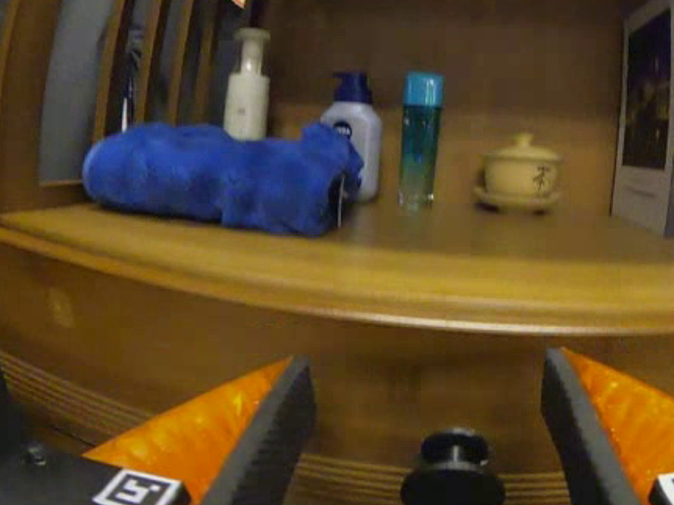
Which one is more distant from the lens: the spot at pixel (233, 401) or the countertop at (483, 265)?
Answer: The countertop at (483, 265).
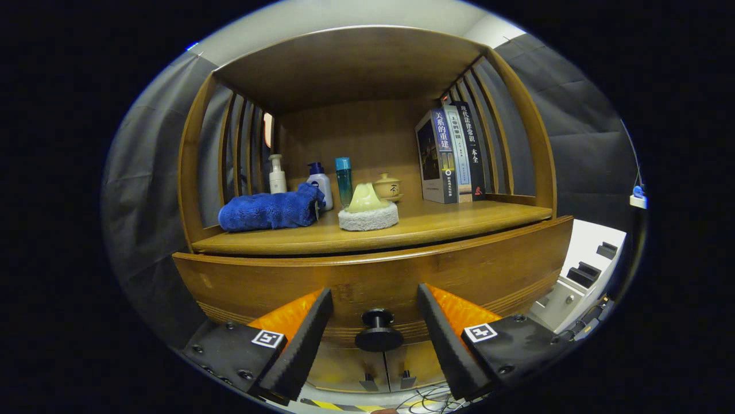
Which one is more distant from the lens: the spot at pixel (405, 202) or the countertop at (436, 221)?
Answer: The spot at pixel (405, 202).
